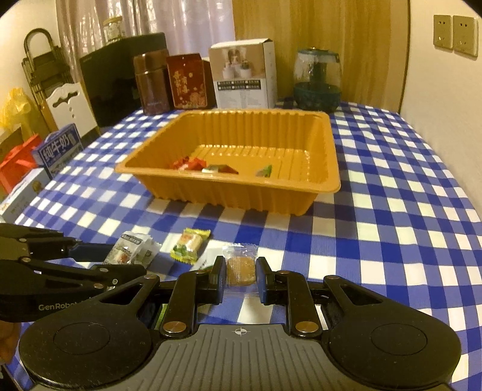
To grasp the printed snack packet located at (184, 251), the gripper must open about 25 millimetres.
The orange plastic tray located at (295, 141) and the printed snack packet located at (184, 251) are 264 millimetres apart.
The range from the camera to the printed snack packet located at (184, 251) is 229 millimetres.
